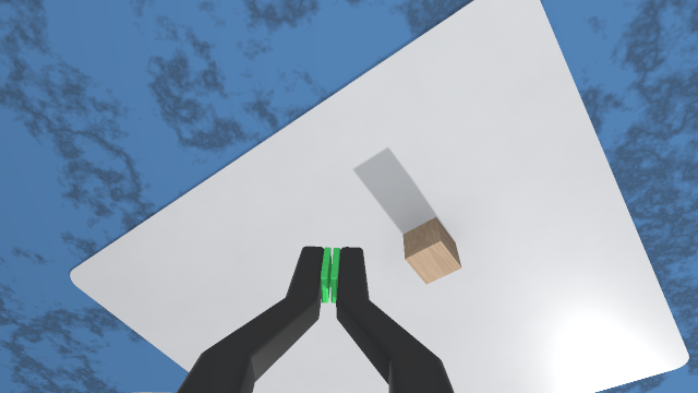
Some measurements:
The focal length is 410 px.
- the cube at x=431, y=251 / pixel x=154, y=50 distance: 20.0 cm
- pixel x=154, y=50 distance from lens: 23.0 cm
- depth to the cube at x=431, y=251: 25.7 cm
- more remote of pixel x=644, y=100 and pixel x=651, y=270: pixel x=651, y=270
